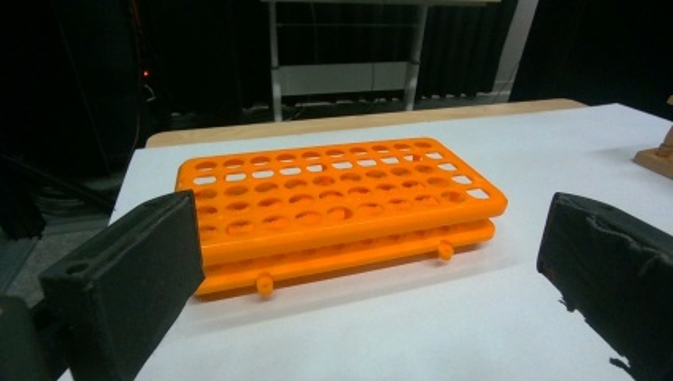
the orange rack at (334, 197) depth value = 26 cm
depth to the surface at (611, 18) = 110 cm
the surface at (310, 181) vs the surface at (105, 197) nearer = the surface at (310, 181)
